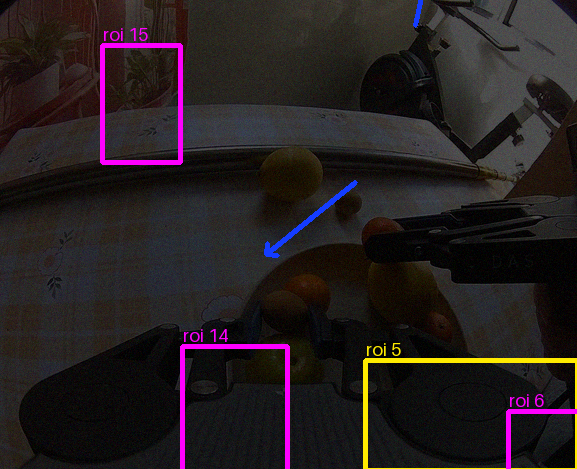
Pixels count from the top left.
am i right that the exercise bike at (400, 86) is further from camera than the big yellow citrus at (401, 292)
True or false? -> True
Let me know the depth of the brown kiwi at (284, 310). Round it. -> The depth at the brown kiwi at (284, 310) is 14 centimeters.
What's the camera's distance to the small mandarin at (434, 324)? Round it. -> The estimated depth of the small mandarin at (434, 324) from the camera is 19 centimeters.
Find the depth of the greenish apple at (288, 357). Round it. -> The greenish apple at (288, 357) is at a depth of 14 centimeters.
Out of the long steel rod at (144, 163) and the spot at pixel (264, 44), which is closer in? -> Of the long steel rod at (144, 163) and the spot at pixel (264, 44), the shallower in depth is the long steel rod at (144, 163).
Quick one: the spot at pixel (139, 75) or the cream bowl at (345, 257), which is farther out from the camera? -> When the cream bowl at (345, 257) and the spot at pixel (139, 75) are compared by camera distance, the farther is the spot at pixel (139, 75).
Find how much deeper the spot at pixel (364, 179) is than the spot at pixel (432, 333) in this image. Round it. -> From the viewpoint, the spot at pixel (364, 179) is farther than the spot at pixel (432, 333) by approximately 15 centimeters.
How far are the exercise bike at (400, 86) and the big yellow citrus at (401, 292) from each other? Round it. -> The real-world distance between the exercise bike at (400, 86) and the big yellow citrus at (401, 292) is approximately 121 centimeters.
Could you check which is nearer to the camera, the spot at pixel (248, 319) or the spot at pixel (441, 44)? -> Of the spot at pixel (248, 319) and the spot at pixel (441, 44), the one in front from the camera's view is the spot at pixel (248, 319).
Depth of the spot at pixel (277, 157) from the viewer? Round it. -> In camera coordinates, the spot at pixel (277, 157) has a depth of 24 centimeters.
